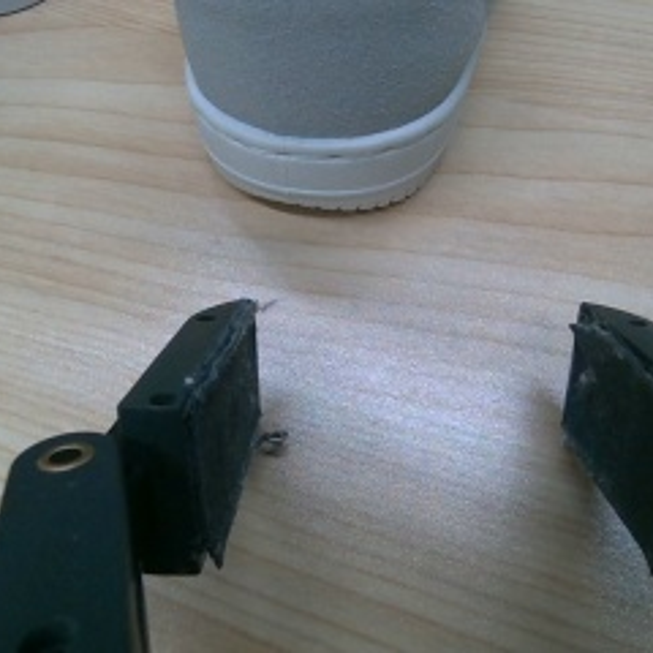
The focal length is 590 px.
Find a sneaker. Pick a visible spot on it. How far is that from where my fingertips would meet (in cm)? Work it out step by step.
Where the fingertips would meet: at (412, 371), depth ≈ 11.2 cm
Sneaker: at (330, 80), depth ≈ 10.0 cm
Ahead = object depth − fingertip depth = 10.0 − 11.2 = -1.2 cm
Right of the fingertips ≈ -1.5 cm
Down from the fingertips ≈ -5.0 cm
Total distance = √(ahead² + right² + down²) = √((-1.2)² + (-1.5)² + (-5.0)²) = 5.4 cm
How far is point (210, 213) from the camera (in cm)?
13.0
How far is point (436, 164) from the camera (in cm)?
13.1
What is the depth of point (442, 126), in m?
0.119
